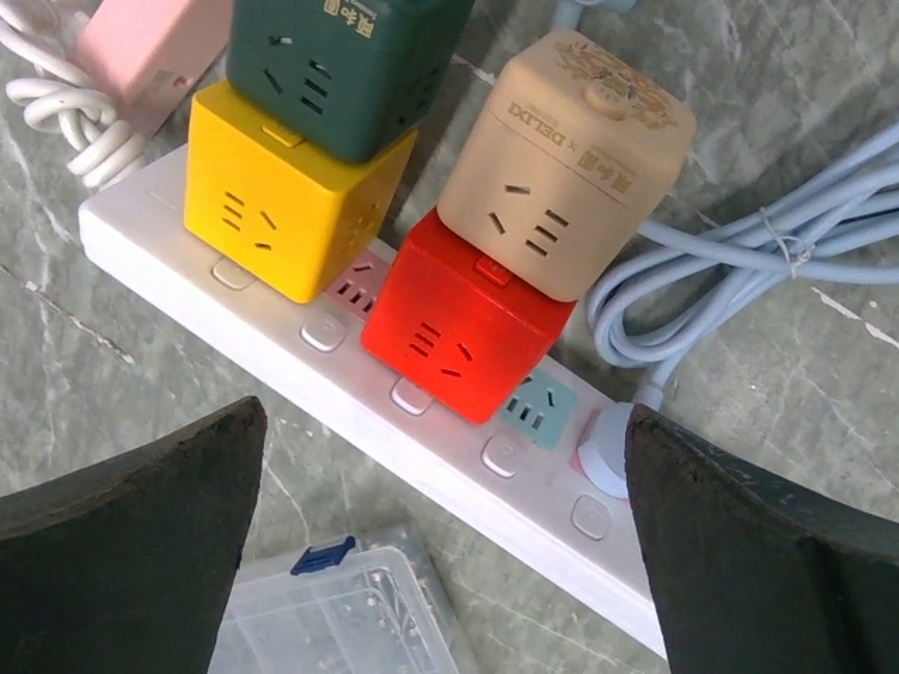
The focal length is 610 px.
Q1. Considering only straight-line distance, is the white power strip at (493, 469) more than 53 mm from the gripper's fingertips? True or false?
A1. True.

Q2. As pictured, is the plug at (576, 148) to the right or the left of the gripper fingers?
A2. right

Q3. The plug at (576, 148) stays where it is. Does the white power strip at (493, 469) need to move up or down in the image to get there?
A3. up

